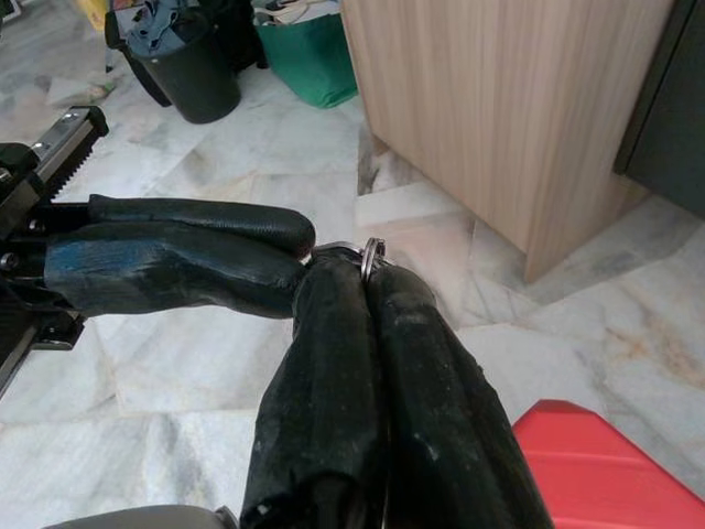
1. Tell me how far into the scene the spot at pixel (215, 294) sits, measured from the camera. Answer in a sentence.
It's about 11.4 cm away.
2. Which lies at a shorter distance from the camera: the spot at pixel (496, 92) or the spot at pixel (344, 200)? Tell me briefly.
the spot at pixel (496, 92)
3. Based on this photo, what's the distance between the spot at pixel (344, 200) and the spot at pixel (658, 506)? Answer in a sentence.
I'd say 96.3 cm.
4. Estimate how far from the lens the spot at pixel (164, 343) is. Answer in a sentence.
The spot at pixel (164, 343) sits about 105.2 cm away.
